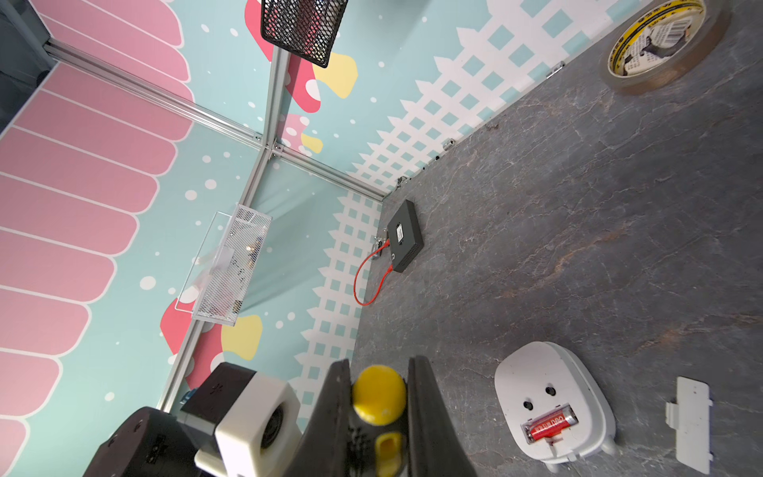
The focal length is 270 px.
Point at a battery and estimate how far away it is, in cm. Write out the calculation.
Position in the image: (547, 426)
Edges: (526, 436), (574, 413)
Size in pixels = √((574 - 526)² + (436 - 413)²) = 53 px
Physical size ≈ 5.4 cm
Depth = focal length × physical size / size in pixels = 270 × 5.4 / 53 = 27.5 cm
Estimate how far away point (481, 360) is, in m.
0.386
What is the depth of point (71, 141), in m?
0.633
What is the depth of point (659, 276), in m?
0.246
